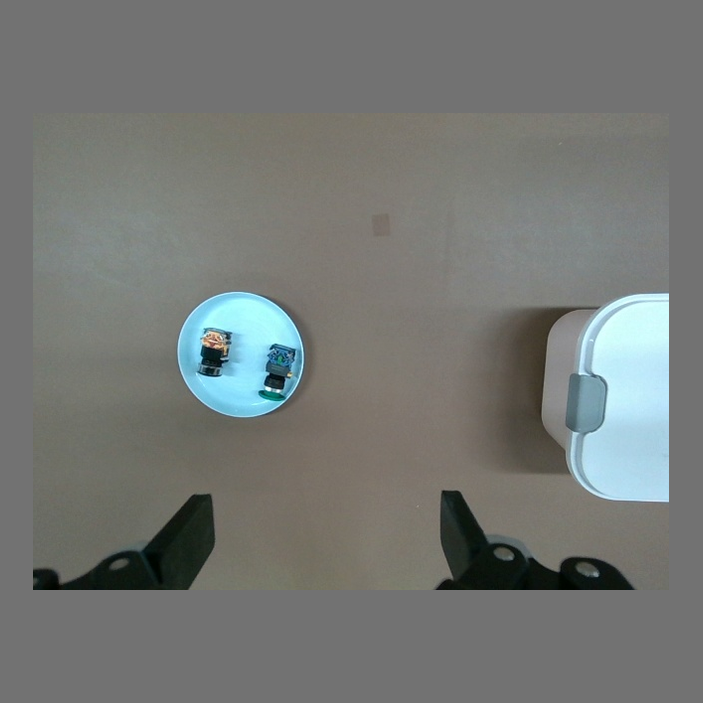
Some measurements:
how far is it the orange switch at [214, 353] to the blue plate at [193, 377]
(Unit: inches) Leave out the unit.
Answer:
2.3
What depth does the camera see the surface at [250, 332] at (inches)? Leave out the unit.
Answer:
22.4
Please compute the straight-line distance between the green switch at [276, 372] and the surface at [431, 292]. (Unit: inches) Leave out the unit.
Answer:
9.8
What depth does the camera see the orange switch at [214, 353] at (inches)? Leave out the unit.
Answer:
21.5
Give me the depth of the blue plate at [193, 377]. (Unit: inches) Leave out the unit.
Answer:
22.5
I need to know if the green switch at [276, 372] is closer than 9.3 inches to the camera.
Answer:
No.
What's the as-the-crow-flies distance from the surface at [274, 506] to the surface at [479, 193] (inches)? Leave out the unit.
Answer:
22.1
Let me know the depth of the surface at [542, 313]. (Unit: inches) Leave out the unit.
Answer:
21.8
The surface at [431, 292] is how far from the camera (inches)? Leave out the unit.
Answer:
21.8
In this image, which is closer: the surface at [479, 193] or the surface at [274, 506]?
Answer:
surface at [479, 193]
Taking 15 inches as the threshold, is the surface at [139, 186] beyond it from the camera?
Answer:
Yes.
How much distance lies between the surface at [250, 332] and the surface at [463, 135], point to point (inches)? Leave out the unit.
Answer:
16.0
